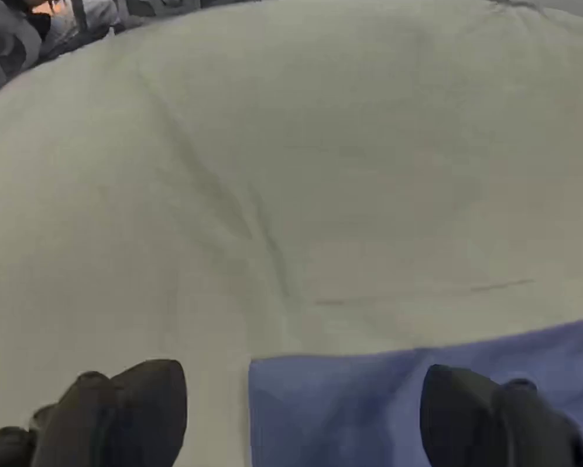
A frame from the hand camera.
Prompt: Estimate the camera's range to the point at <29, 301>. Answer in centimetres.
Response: 19.4 cm.

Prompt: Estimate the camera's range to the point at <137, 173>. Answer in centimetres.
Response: 27.0 cm.

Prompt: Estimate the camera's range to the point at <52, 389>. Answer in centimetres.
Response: 15.1 cm.

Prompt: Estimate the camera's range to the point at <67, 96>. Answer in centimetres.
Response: 45.8 cm.

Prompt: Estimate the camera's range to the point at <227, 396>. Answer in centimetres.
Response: 14.6 cm.

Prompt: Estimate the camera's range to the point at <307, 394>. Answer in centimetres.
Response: 14.1 cm.

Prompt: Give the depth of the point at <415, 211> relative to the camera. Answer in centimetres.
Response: 20.6 cm.

